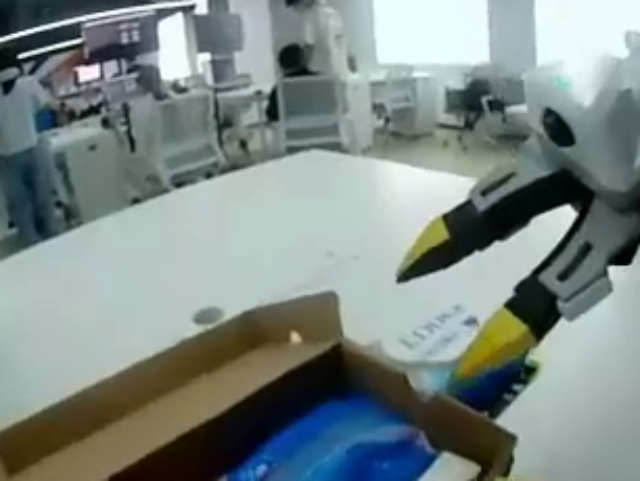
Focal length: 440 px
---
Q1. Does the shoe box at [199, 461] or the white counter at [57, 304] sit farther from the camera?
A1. white counter

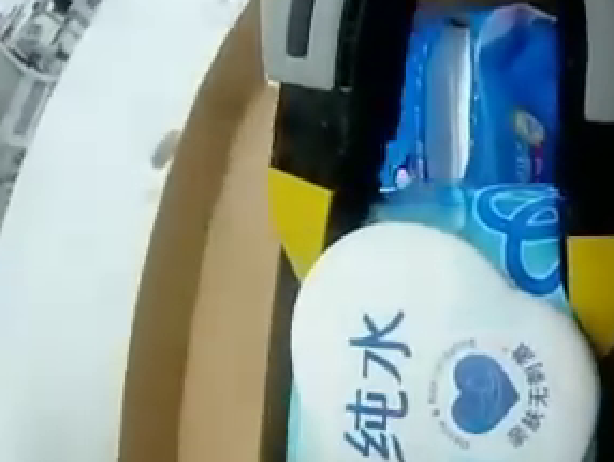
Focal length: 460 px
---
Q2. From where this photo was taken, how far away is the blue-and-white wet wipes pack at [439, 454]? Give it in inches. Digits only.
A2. 3.3

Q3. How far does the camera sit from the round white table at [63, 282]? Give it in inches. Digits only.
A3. 18.7

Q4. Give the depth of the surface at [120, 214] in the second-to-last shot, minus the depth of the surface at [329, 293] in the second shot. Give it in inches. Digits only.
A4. 33.5

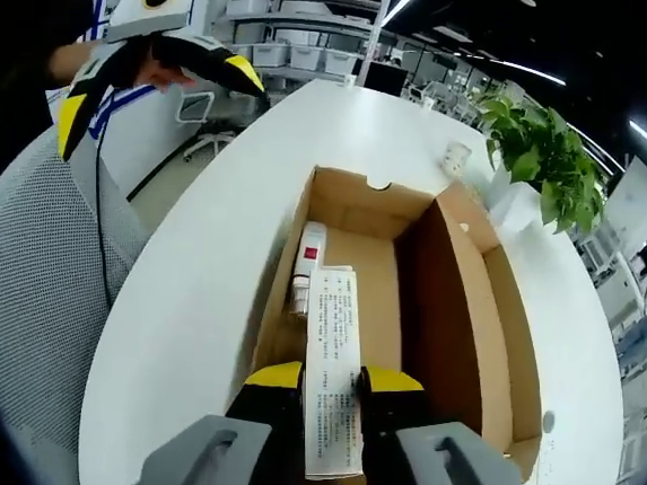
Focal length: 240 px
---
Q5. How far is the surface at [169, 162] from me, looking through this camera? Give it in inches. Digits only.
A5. 65.3

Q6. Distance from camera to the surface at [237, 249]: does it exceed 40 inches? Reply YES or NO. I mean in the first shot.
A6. NO

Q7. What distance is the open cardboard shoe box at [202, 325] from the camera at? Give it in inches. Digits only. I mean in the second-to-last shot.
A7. 11.1

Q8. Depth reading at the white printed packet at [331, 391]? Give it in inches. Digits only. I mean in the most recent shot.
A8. 3.7

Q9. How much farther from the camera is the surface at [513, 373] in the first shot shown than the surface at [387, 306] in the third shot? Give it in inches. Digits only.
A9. 4.6

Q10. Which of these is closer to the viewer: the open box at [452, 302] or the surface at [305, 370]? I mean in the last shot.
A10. surface at [305, 370]

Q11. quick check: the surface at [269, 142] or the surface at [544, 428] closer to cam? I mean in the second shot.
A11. surface at [544, 428]

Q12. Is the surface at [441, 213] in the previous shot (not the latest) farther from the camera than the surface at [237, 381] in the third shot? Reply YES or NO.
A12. NO

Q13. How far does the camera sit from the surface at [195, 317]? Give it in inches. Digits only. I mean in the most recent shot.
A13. 8.2

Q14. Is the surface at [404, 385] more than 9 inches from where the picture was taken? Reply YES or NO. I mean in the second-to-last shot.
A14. NO

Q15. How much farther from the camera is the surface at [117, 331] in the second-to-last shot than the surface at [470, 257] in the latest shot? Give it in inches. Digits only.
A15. 4.9

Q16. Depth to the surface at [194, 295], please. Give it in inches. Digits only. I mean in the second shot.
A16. 11.7

